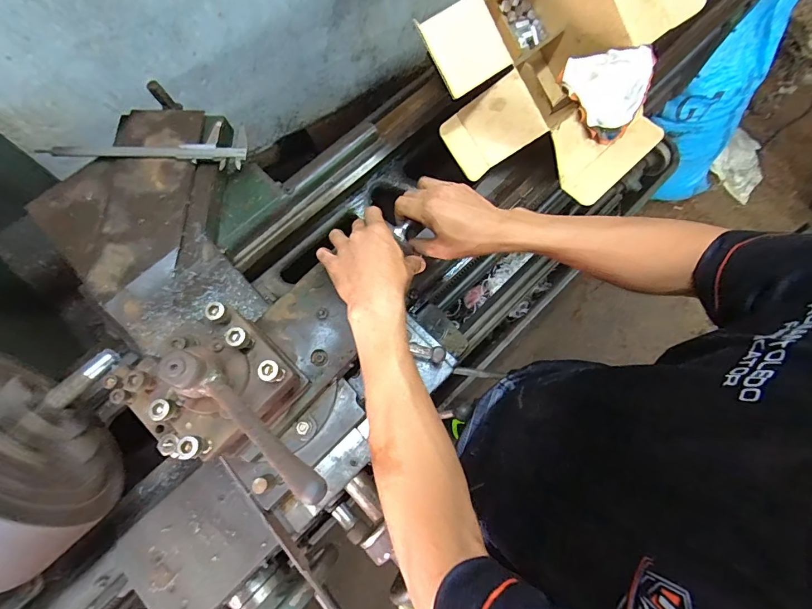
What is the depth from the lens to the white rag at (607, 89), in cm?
67.7
